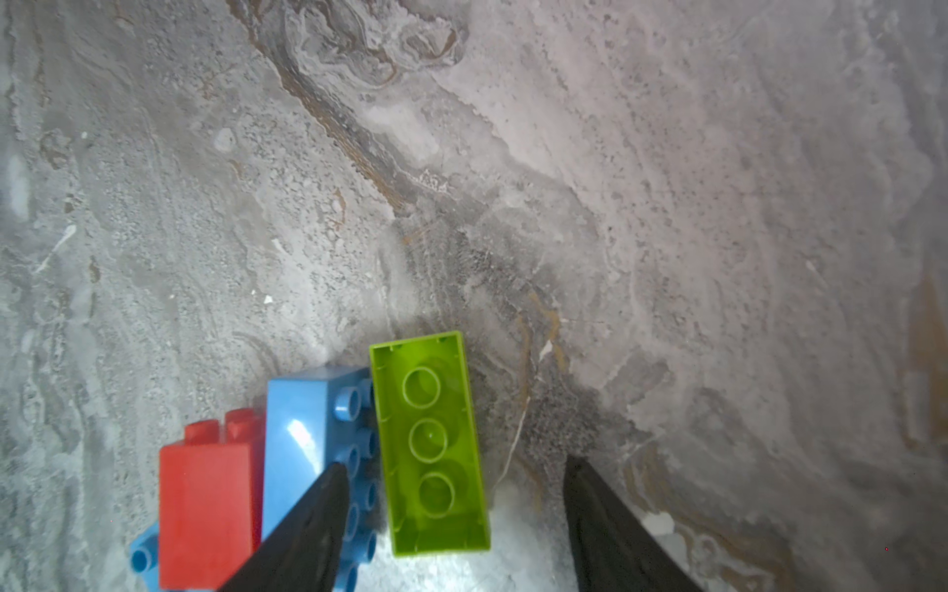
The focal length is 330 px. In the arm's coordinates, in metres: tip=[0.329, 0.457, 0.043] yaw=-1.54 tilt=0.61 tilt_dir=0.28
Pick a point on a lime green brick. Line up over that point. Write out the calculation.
Lime green brick: at (428, 440)
Spot straight below the gripper: (456, 457)
Error right in the picture ≈ -0.009 m
Error up in the picture ≈ 0.005 m
Picture right, in the arm's axes = (cos(yaw), sin(yaw)) = (cos(-1.54), sin(-1.54)) = (0.031, -1.000)
Picture up, in the arm's axes = (-sin(yaw), cos(yaw)) = (1.000, 0.031)
Move = error right · picture right + error up · picture up = -0.009 · (0.031, -1.000) + 0.005 · (1.000, 0.031) = (0.005, 0.009) m
Goal = tip + move = (0.329, 0.457) + (0.005, 0.009) = (0.334, 0.466) m
Length of the move = √(0.005² + 0.009²) = 0.010 m
Lined up to begin with (within 0.02 m)? 0.010 < 0.02, so yes
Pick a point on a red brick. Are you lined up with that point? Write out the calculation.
Red brick: at (206, 487)
Spot straight below the gripper: (456, 457)
Error right in the picture ≈ -0.073 m
Error up in the picture ≈ -0.005 m
Picture right, in the arm's axes = (cos(yaw), sin(yaw)) = (cos(-1.54), sin(-1.54)) = (0.031, -1.000)
Picture up, in the arm's axes = (-sin(yaw), cos(yaw)) = (1.000, 0.031)
Move = error right · picture right + error up · picture up = -0.073 · (0.031, -1.000) + (-0.005) · (1.000, 0.031) = (-0.007, 0.073) m
Goal = tip + move = (0.329, 0.457) + (-0.007, 0.073) = (0.322, 0.530) m
Length of the move = √((-0.007)² + 0.073²) = 0.073 m
Lined up (within 0.02 m)? 0.073 ≥ 0.02, so no
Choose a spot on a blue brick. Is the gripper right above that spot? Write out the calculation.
Blue brick: at (307, 425)
Spot straight below the gripper: (456, 457)
Error right in the picture ≈ -0.041 m
Error up in the picture ≈ 0.013 m
Picture right, in the arm's axes = (cos(yaw), sin(yaw)) = (cos(-1.54), sin(-1.54)) = (0.031, -1.000)
Picture up, in the arm's axes = (-sin(yaw), cos(yaw)) = (1.000, 0.031)
Move = error right · picture right + error up · picture up = -0.041 · (0.031, -1.000) + 0.013 · (1.000, 0.031) = (0.012, 0.041) m
Goal = tip + move = (0.329, 0.457) + (0.012, 0.041) = (0.341, 0.498) m
Length of the move = √(0.012² + 0.041²) = 0.043 m
Lined up (within 0.02 m)? 0.043 ≥ 0.02, so no
